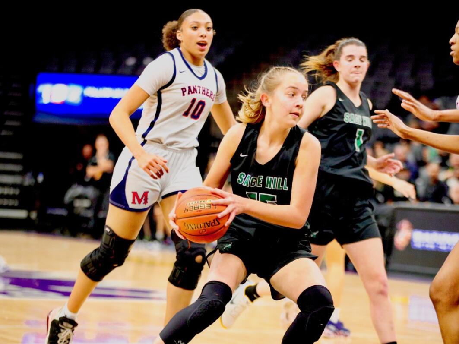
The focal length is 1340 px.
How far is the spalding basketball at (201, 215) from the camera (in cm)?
621.5
